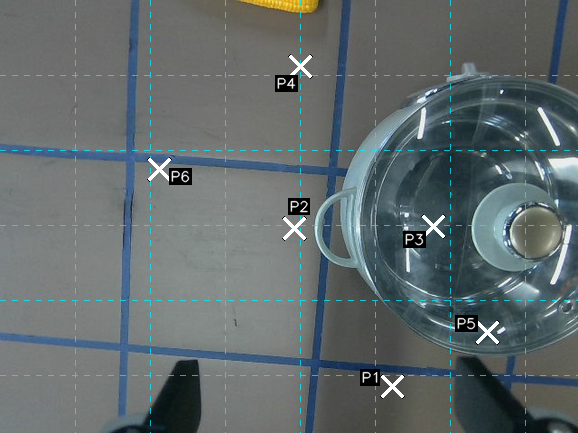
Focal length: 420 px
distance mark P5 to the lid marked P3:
12.0 centimeters.
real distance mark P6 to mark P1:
39.1 centimeters.
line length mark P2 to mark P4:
18.9 centimeters.
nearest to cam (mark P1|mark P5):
Mark P5.
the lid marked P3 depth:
45.4 centimeters.
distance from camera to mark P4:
48.0 centimeters.
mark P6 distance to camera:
49.7 centimeters.
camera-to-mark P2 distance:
50.1 centimeters.
